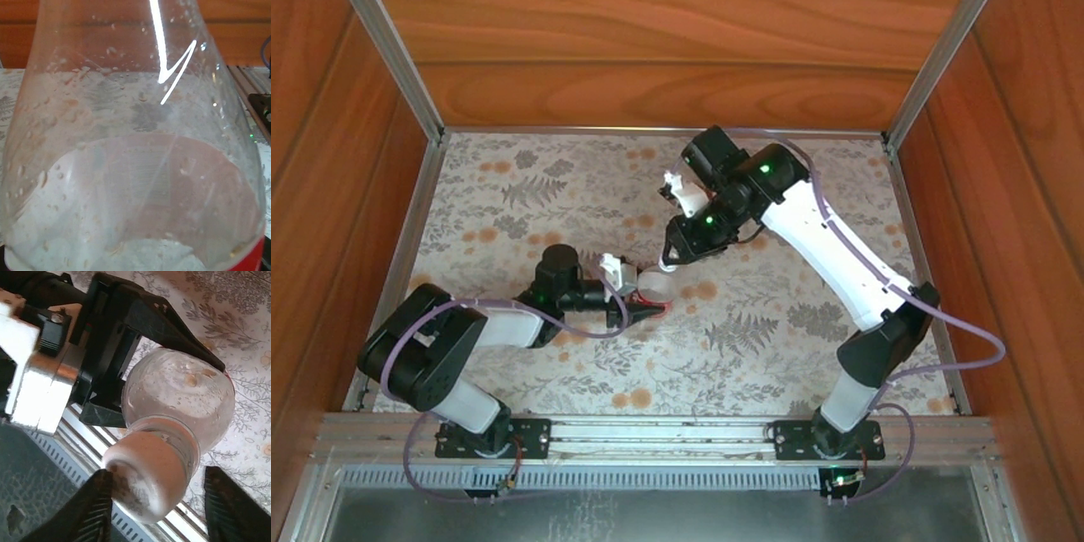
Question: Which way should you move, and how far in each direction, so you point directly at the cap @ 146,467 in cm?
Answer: left: 0.4 centimeters, up: 0.9 centimeters

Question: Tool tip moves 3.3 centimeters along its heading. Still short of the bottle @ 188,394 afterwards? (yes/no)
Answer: yes

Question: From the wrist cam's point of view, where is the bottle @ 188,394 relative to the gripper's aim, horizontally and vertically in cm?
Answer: right: 1.6 centimeters, up: 0.4 centimeters

